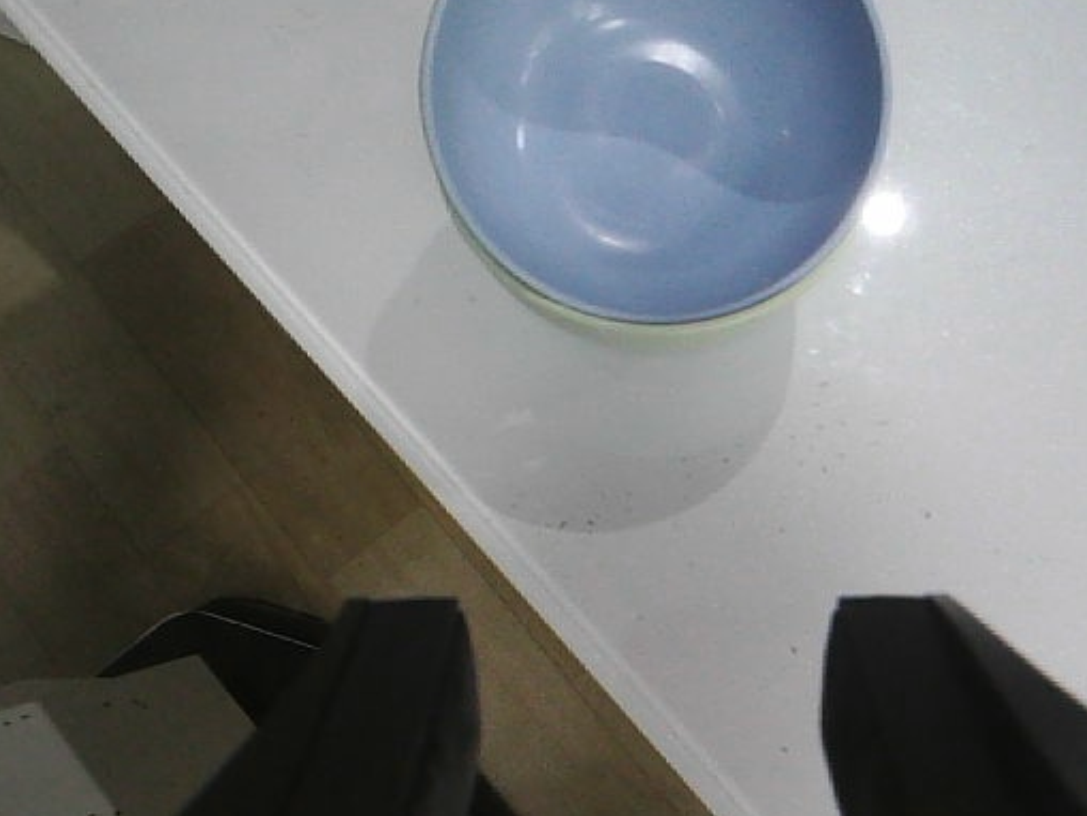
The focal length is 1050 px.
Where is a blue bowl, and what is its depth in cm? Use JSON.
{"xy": [654, 88], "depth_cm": 35.8}
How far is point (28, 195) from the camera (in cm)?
119.2
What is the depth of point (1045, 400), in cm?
35.3
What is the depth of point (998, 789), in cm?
8.5
